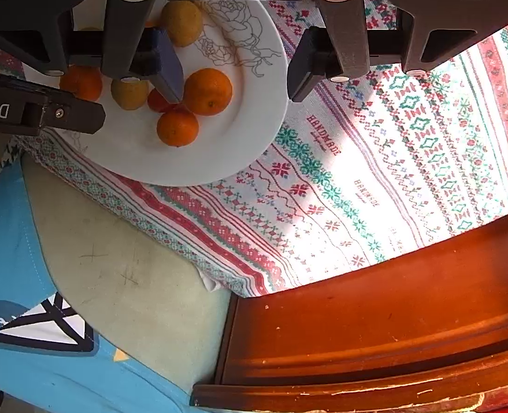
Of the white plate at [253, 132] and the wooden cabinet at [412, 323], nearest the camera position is the white plate.
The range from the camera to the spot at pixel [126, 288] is 35.3 cm.
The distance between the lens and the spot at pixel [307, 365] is 32.6 cm.
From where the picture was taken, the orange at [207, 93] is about 20.5 cm away.
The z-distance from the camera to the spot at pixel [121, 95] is 21.4 cm.
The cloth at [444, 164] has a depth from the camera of 24.4 cm.
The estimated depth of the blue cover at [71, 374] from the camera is 26.9 cm.
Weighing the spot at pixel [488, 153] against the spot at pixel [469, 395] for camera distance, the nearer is the spot at pixel [469, 395].
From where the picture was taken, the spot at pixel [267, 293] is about 41.4 cm away.
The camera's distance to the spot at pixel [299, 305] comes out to 38.0 cm.
